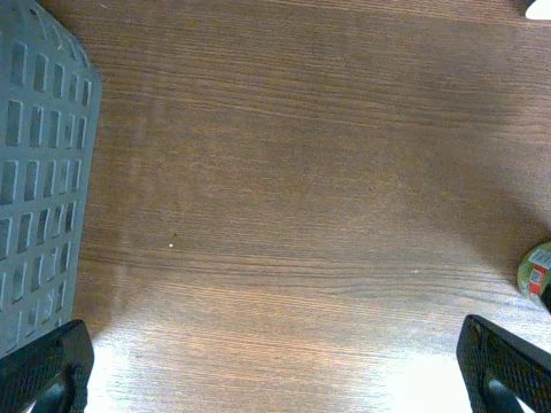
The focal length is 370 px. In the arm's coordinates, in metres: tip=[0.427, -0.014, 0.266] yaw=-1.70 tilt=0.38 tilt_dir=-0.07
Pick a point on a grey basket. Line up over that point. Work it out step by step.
Grey basket: pixel (5, 80)
Spot straight below the gripper: (284, 220)
Offset right in the picture ≈ -0.162 m
Offset up in the picture ≈ 0.096 m
Picture right, in the arm's axes = (cos(yaw), sin(yaw)) = (cos(-1.70), sin(-1.70)) = (-0.129, -0.992)
Picture up, in the arm's axes = (-sin(yaw), cos(yaw)) = (0.992, -0.129)
Move = offset right · picture right + offset up · picture up = -0.162 · (-0.129, -0.992) + 0.096 · (0.992, -0.129) = (0.116, 0.148) m
Target = tip + move = (0.427, -0.014) + (0.116, 0.148) = (0.543, 0.134) m
Length of the move = √(0.116² + 0.148²) = 0.188 m
Lined up to begin with (within 0.02 m)? 0.188 ≥ 0.02, so no
